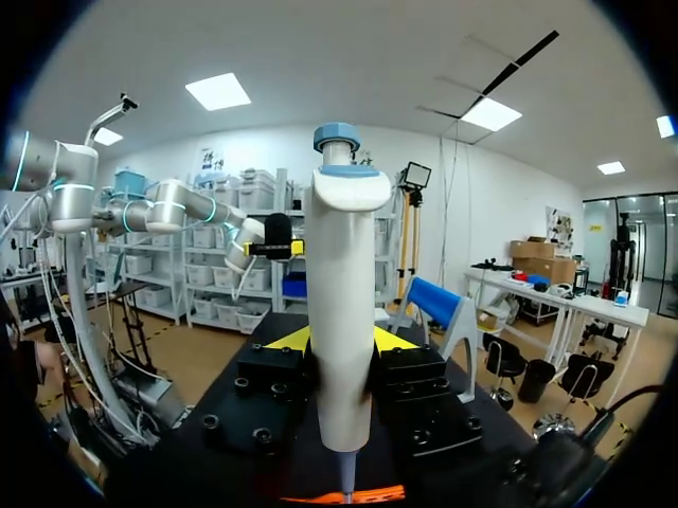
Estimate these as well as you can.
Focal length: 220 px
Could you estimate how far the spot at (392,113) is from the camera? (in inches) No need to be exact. 90 in
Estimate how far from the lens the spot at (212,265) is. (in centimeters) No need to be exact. 250 cm
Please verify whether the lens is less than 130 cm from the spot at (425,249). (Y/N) N
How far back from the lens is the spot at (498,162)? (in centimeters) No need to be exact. 279 cm
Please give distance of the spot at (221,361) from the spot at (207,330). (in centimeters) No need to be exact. 72 cm
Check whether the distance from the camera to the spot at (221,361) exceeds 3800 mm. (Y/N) N
